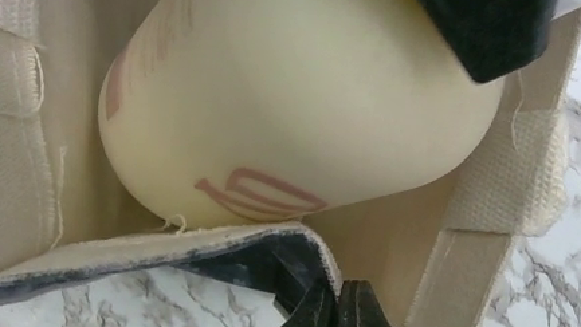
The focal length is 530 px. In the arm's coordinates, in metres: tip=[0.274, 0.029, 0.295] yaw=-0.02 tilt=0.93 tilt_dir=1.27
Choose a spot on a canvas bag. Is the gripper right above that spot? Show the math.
Canvas bag: pixel (32, 50)
Where the gripper would land: (224, 247)
Offset right in the picture ≈ -0.078 m
Offset up in the picture ≈ 0.063 m
Picture right, in the arm's axes = (cos(yaw), sin(yaw)) = (cos(-0.02), sin(-0.02)) = (1.000, -0.020)
Picture up, in the arm's axes = (-sin(yaw), cos(yaw)) = (0.020, 1.000)
Move = offset right * picture right + offset up * picture up = -0.078 * (1.000, -0.020) + 0.063 * (0.020, 1.000) = (-0.077, 0.065) m
Target = tip + move = (0.274, 0.029) + (-0.077, 0.065) = (0.197, 0.094) m
Length of the move = sqrt((-0.077)^2 + 0.065^2) = 0.101 m
Lined up (within 0.02 m)? 0.101 >= 0.02, so no
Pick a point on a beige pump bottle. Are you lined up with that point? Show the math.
Beige pump bottle: pixel (289, 86)
Where the gripper would land: (224, 247)
Offset right in the picture ≈ -0.025 m, after correcting for the viewing angle (in raw pixels, the point is right of the landing spot)
Offset up in the picture ≈ 0.045 m
Picture right, in the arm's axes = (cos(yaw), sin(yaw)) = (cos(-0.02), sin(-0.02)) = (1.000, -0.020)
Picture up, in the arm's axes = (-sin(yaw), cos(yaw)) = (0.020, 1.000)
Move = offset right * picture right + offset up * picture up = -0.025 * (1.000, -0.020) + 0.045 * (0.020, 1.000) = (-0.024, 0.045) m
Target = tip + move = (0.274, 0.029) + (-0.024, 0.045) = (0.250, 0.074) m
Length of the move = sqrt((-0.024)^2 + 0.045^2) = 0.051 m
Lined up (within 0.02 m)? 0.051 >= 0.02, so no
